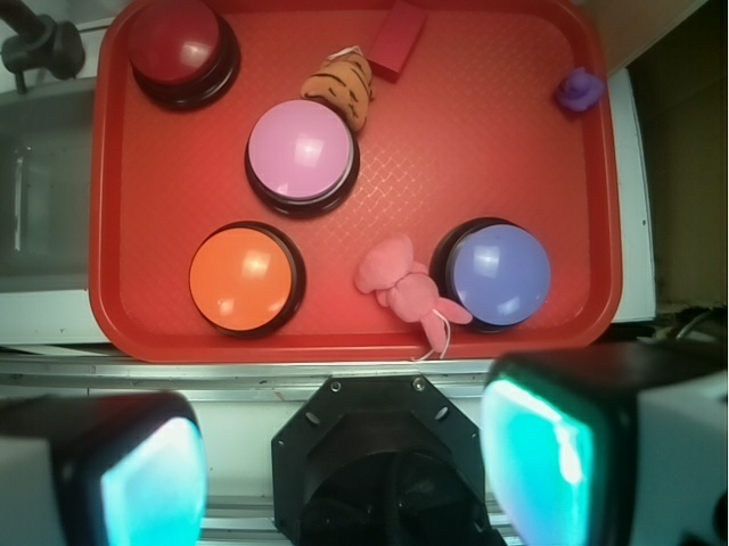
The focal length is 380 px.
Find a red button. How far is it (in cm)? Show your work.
Pixel: (173, 40)
Edge pixels: (129, 55), (239, 55)
Apparent span = 239 - 129 = 110 px
True span ≈ 8.3 cm
Depth = focal length * true span / apparent span = 380 * 8.3 / 110 = 28.7 cm
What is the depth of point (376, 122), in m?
0.299
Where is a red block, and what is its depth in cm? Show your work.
Pixel: (395, 40)
Edge pixels: (378, 32), (412, 49)
Apparent span = sqrt((412 - 378)^2 + (49 - 32)^2) = 38 px
True span ≈ 3.1 cm
Depth = focal length * true span / apparent span = 380 * 3.1 / 38 = 31.0 cm
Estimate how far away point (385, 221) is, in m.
0.295
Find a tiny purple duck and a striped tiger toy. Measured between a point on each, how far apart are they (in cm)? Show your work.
Tiny purple duck: at (580, 88), depth ≈ 27.8 cm
Striped tiger toy: at (342, 83), depth ≈ 26.9 cm
Offset in the image plane ≈ 18.6 cm
Depth offset = 27.8 - 26.9 = 0.9 cm
Straight-line distance = sqrt(offset in the image plane^2 + depth offset^2) = sqrt(18.6^2 + 0.9^2) = 18.6 cm
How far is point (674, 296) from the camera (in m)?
0.289
